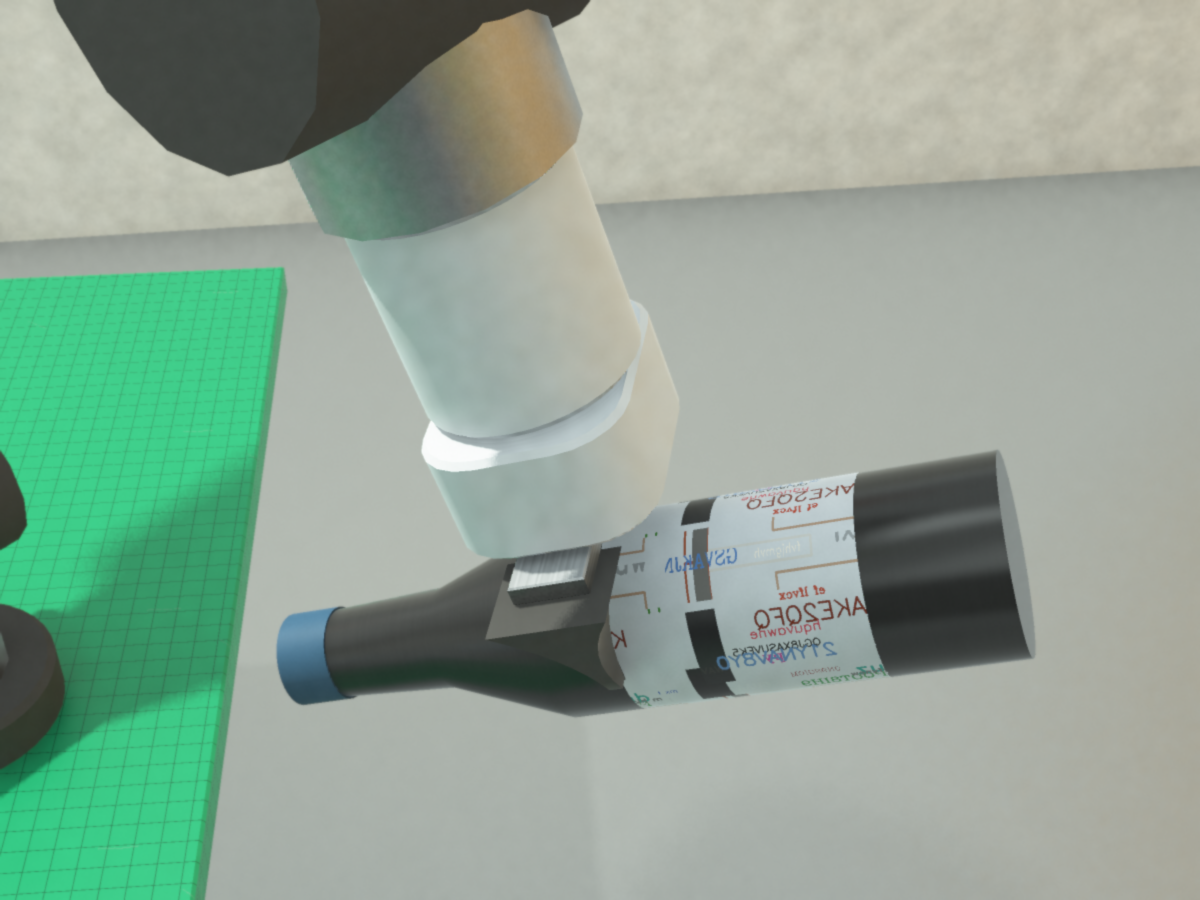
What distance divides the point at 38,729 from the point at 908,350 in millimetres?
2017

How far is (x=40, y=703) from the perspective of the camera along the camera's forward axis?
943 mm

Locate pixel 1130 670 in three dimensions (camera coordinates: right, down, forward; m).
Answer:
(0.694, 0.288, 2.158)

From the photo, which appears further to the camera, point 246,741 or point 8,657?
point 246,741

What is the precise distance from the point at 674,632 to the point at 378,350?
7.644 feet

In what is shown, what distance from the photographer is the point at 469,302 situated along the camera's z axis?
40.8 centimetres

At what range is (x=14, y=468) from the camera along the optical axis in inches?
45.65

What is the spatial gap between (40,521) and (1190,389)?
6.716 ft

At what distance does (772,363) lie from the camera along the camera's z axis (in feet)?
8.936

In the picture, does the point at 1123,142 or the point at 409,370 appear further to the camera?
the point at 1123,142

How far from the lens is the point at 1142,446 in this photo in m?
2.542

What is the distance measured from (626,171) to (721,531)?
8.865 ft

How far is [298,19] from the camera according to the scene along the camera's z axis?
13.07 inches

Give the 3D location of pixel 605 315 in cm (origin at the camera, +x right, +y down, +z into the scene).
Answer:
(0.1, -3.5, 42.8)

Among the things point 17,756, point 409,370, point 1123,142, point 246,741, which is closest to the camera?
point 409,370

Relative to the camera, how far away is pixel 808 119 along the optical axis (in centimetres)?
310.0

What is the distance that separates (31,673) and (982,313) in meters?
2.165

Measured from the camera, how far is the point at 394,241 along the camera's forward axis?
401 mm

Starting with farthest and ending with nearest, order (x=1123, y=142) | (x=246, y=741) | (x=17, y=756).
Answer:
(x=1123, y=142)
(x=246, y=741)
(x=17, y=756)

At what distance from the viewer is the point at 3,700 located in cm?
93.3

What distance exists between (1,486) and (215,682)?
188mm

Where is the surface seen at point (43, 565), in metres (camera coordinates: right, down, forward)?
(-0.364, 0.075, 1.078)
